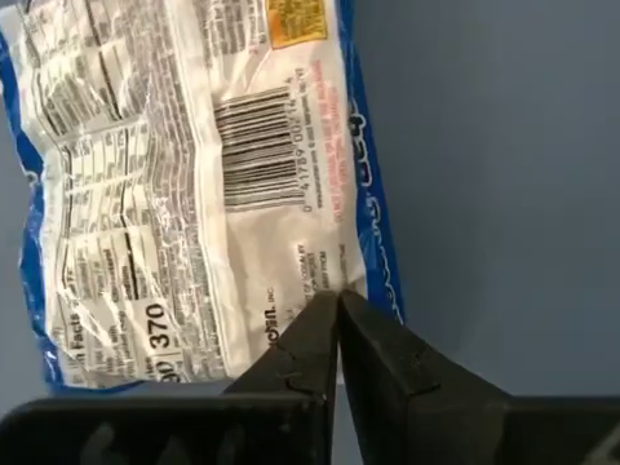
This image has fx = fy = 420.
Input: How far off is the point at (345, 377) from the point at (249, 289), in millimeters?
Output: The distance from the point at (249, 289) to the point at (345, 377) is 31 millimeters.
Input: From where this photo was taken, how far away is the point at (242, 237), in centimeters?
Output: The distance from the camera to the point at (242, 237) is 10.2 centimeters.
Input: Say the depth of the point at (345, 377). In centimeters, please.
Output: From where the picture was taken, the point at (345, 377) is about 9.4 centimeters away.
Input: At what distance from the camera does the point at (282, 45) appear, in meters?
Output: The point at (282, 45) lies at roughly 0.098 meters from the camera.
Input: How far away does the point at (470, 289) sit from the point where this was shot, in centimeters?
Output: Relative to the camera, the point at (470, 289) sits at a depth of 12.0 centimeters.
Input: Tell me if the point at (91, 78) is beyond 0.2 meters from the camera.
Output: No.
